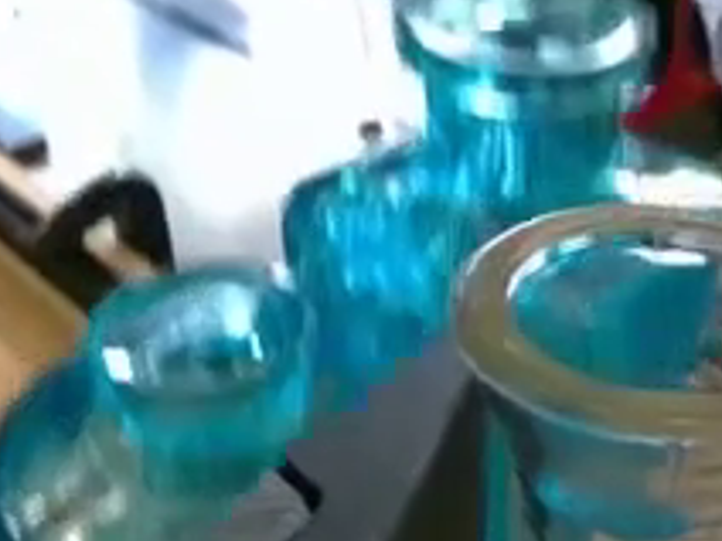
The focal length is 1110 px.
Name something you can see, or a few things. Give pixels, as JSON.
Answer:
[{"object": "clear vase", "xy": [652, 461]}]

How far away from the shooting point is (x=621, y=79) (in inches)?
6.91

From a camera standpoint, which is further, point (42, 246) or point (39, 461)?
point (42, 246)

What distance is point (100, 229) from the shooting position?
0.623 meters

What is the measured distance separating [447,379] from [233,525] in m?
0.027

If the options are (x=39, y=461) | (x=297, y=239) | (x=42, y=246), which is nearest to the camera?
(x=39, y=461)

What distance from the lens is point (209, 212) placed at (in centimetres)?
233.0

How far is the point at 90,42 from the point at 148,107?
1.461 ft

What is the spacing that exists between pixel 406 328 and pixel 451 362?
0.094m

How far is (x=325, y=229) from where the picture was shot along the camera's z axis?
0.656 feet

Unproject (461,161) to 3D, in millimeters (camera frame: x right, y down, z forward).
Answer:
(17, -18, 185)

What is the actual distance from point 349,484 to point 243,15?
127.72 inches

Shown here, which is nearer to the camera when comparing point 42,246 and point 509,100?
point 509,100

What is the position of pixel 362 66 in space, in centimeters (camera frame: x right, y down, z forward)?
(1.2, -53.7, 290.7)

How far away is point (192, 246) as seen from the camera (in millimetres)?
2229

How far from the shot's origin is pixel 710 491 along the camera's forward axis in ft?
0.288

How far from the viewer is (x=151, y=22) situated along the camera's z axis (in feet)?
10.413

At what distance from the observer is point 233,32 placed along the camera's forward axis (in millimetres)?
3099
